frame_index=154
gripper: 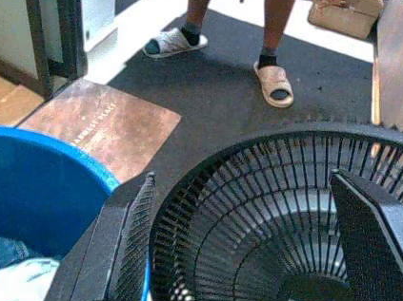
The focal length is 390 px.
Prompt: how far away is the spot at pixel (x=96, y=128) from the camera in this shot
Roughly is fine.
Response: Approx. 111 centimeters

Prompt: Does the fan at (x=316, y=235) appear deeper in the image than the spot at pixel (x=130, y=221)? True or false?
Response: True

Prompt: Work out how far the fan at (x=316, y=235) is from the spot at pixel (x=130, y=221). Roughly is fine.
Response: Approx. 27 centimeters

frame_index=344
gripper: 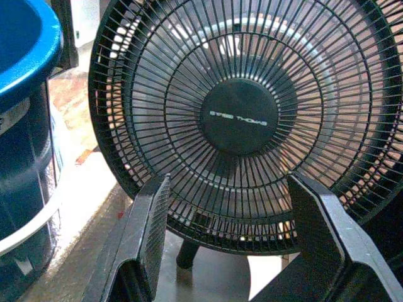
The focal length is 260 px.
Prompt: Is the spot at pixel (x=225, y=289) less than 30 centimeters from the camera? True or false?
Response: False

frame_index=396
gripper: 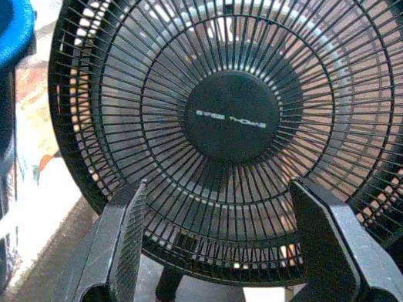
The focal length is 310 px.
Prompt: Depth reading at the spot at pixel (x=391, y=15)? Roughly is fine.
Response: Approx. 23 centimeters

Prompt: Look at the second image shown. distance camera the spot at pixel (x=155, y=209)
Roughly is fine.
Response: Approx. 9 centimeters

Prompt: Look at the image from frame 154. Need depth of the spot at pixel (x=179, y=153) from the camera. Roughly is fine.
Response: Approx. 109 centimeters

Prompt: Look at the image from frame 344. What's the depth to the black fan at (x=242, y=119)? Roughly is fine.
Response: Approx. 27 centimeters

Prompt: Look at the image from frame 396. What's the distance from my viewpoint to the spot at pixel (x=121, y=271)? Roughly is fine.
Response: Approx. 8 centimeters

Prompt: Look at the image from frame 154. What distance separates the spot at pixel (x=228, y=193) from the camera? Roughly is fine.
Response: Approx. 34 centimeters

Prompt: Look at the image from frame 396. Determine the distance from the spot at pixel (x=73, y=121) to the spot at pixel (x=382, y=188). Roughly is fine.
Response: Approx. 28 centimeters

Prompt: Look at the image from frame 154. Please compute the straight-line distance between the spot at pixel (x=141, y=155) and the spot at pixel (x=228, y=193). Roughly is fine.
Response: Approx. 75 centimeters

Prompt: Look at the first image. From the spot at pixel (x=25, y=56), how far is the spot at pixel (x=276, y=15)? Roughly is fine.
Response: Approx. 79 centimeters

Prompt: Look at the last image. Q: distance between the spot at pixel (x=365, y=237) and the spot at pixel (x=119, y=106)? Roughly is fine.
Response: Approx. 25 centimeters

